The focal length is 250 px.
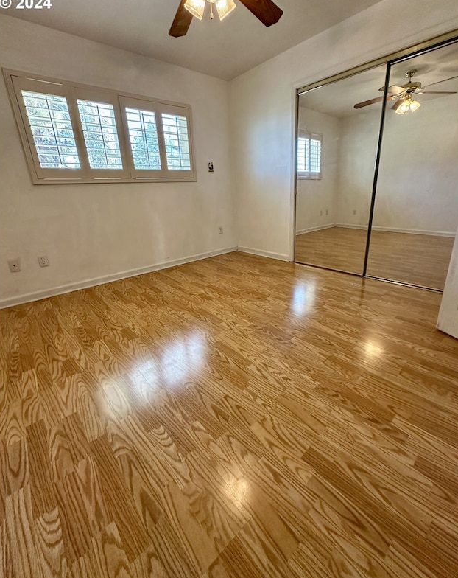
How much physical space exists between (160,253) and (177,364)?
2114 mm

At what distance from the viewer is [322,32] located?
7.93ft

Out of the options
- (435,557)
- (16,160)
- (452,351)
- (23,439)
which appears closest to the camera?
(435,557)

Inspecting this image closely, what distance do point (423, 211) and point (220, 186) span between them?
3403mm

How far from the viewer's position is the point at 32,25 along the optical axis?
208cm

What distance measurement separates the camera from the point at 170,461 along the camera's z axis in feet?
3.08

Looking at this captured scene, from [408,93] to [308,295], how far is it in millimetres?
3094

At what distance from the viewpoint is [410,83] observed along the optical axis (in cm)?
298

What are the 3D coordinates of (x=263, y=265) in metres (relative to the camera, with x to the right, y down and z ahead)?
(0.47, -0.32, 3.32)

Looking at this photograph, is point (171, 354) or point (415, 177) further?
point (415, 177)

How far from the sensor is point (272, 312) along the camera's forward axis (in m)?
2.01

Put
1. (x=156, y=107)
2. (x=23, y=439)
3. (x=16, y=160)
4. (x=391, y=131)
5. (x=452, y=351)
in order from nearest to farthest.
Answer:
(x=23, y=439), (x=452, y=351), (x=16, y=160), (x=156, y=107), (x=391, y=131)

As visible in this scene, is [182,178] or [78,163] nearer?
[78,163]

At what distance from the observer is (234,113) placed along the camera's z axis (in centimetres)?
353

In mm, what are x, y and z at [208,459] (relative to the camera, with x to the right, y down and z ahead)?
(-77, 651, 936)

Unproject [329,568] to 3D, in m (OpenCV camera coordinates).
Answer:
(0.27, 0.74, 0.64)

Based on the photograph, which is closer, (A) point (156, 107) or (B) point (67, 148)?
(B) point (67, 148)

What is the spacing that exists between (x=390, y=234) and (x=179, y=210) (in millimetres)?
3724

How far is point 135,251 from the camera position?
3070 mm

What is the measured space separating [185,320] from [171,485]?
3.99 feet

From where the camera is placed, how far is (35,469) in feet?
3.06

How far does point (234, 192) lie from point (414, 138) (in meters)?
3.07

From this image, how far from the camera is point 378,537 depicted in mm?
696
